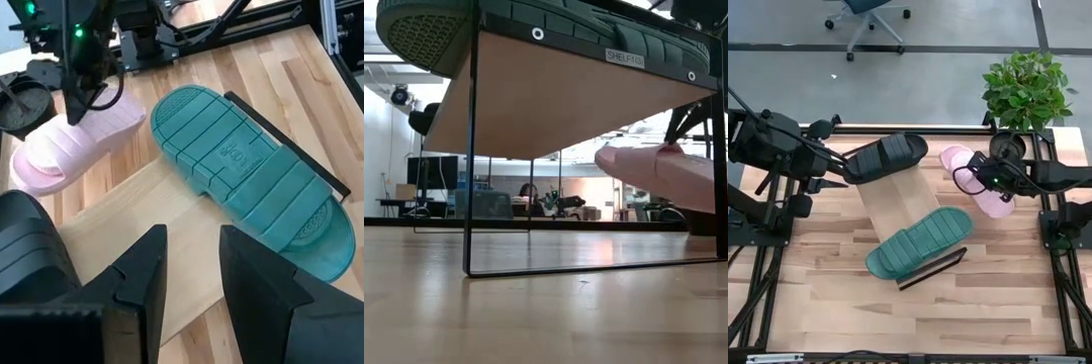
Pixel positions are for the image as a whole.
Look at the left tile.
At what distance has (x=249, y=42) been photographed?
0.741m

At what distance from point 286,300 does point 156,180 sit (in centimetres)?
38.2

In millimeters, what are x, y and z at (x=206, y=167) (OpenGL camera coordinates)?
(26, 16, -370)

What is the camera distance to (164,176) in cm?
44.1

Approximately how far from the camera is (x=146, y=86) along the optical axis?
724mm

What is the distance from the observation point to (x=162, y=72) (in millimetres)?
737

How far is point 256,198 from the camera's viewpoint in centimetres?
34.2

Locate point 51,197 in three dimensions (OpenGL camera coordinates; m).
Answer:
(-0.252, -0.030, -0.623)

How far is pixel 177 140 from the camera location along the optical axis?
392 mm

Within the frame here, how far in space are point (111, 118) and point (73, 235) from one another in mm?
173

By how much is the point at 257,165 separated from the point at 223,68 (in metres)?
0.424

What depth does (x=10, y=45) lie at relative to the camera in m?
2.268

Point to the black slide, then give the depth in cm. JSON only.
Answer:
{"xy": [17, 256], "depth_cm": 31.8}

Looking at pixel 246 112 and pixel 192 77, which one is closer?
pixel 246 112

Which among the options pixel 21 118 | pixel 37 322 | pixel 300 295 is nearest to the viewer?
pixel 37 322

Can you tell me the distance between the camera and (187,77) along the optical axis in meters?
0.720

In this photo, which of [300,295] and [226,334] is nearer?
[300,295]

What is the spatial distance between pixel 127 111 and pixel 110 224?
0.177 m
